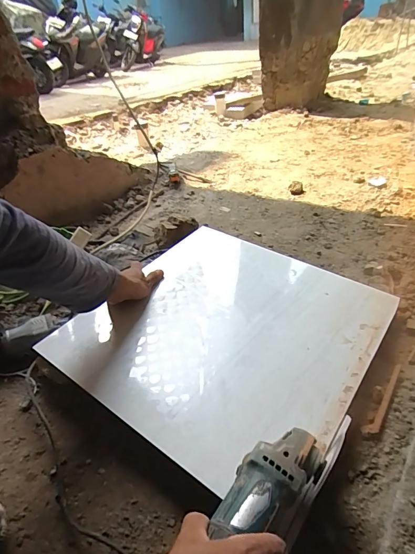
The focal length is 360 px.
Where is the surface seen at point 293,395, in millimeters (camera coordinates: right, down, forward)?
(132, 181, 552)

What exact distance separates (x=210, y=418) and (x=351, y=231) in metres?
0.750

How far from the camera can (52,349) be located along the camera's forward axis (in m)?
0.636

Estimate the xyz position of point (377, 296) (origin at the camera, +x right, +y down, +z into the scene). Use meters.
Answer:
(0.348, 0.040, 0.735)

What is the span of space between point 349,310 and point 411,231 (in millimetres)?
474

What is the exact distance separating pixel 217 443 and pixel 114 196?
3.604ft

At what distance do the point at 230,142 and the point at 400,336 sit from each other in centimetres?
163.8

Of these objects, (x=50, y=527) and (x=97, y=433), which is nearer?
(x=50, y=527)

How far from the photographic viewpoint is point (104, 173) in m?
1.328

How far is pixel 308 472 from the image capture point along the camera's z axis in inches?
15.97

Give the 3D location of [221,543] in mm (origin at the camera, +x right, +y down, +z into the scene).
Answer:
(13, 235, 317)

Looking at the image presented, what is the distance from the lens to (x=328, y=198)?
126.4cm

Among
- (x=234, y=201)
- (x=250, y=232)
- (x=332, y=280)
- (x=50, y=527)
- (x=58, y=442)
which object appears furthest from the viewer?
(x=234, y=201)

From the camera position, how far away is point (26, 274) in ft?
1.445

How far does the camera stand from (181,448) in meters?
0.489

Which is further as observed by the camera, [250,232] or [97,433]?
[250,232]

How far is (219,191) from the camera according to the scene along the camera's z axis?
4.620ft

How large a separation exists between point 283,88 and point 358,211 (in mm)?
1734

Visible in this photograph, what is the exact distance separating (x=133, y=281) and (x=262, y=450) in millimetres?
389

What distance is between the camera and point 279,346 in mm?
626

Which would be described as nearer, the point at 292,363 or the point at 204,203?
the point at 292,363

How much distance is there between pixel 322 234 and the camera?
3.445 feet

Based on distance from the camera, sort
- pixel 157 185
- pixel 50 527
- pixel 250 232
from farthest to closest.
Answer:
pixel 157 185 > pixel 250 232 > pixel 50 527
